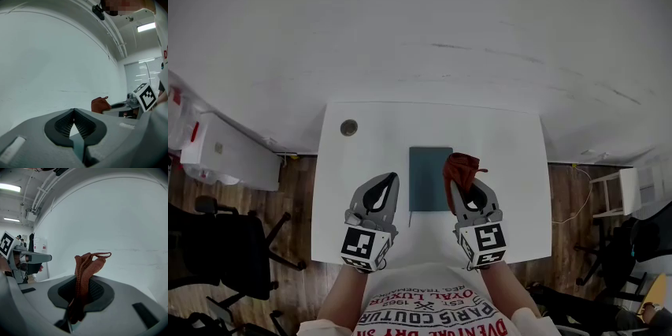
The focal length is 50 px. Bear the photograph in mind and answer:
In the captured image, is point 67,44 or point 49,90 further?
point 67,44

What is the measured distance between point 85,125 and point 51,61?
19.35 inches

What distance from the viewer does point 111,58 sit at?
1.68 m

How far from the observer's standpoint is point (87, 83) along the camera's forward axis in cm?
64.4

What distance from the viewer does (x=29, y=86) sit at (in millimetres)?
237

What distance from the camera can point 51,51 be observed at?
36.5 centimetres

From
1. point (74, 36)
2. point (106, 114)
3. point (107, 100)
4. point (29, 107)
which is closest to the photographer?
point (106, 114)

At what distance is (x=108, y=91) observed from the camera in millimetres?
1095

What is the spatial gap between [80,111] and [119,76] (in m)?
2.73

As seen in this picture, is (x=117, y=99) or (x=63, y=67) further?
(x=117, y=99)

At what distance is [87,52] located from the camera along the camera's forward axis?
732 mm

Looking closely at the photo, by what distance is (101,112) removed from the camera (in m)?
0.18

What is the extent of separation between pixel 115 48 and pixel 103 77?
2.81 metres

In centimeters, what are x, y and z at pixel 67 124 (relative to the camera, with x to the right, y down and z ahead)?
(-2.7, 7.2, 7.3)

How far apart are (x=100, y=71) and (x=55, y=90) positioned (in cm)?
81.0

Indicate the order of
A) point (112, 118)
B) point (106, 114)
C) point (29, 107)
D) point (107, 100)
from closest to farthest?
point (112, 118) → point (106, 114) → point (29, 107) → point (107, 100)

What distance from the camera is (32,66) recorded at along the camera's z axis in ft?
0.84

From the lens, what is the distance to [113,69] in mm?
1571

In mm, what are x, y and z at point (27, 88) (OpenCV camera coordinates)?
(-391, 35, 231)

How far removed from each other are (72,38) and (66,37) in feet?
0.37

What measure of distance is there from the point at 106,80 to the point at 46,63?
1085 millimetres

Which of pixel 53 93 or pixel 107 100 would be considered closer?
pixel 53 93

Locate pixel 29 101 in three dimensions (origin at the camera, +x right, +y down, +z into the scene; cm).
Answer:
(-38.2, 13.2, 22.5)
